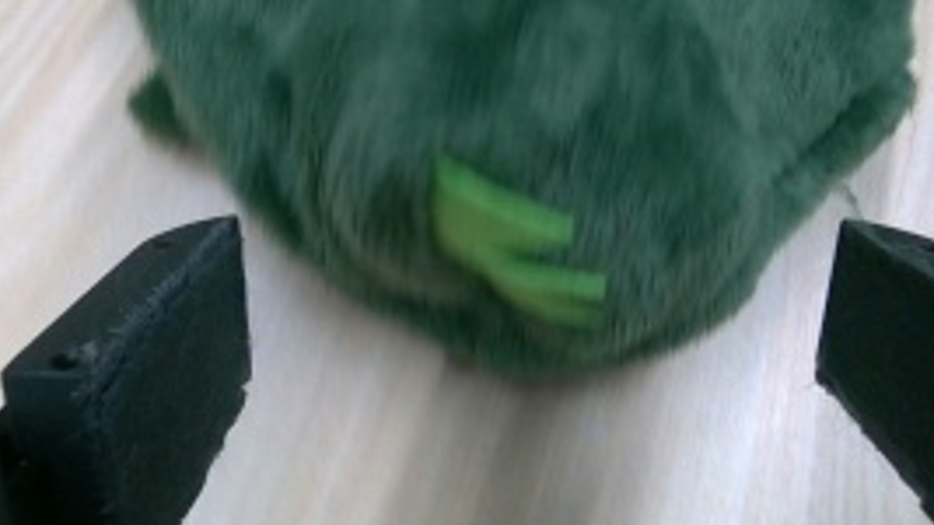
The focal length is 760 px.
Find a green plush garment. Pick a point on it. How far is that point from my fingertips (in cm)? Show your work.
Where the fingertips would meet: pixel (533, 264), depth ≈ 11.4 cm
Green plush garment: pixel (526, 12), depth ≈ 11.8 cm
Forward = object depth − fingertip depth = 11.8 − 11.4 = 0.4 cm
Right of the fingertips ≈ -0.1 cm
Down from the fingertips ≈ -3.9 cm
Distance = √(forward² + right² + down²) = √(0.4² + (-0.1)² + (-3.9)²) = 3.9 cm
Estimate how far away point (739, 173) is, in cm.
12.1
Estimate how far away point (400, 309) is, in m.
0.154
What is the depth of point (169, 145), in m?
0.179
